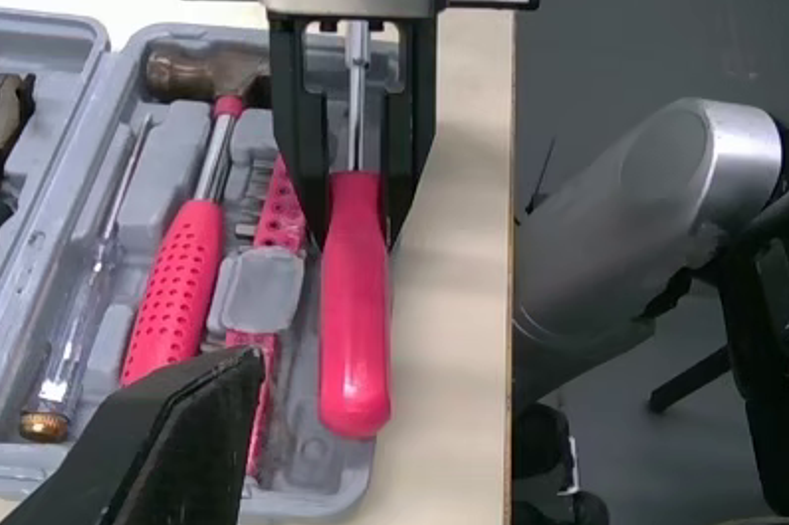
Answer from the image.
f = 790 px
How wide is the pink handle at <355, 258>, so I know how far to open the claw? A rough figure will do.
~18 mm.

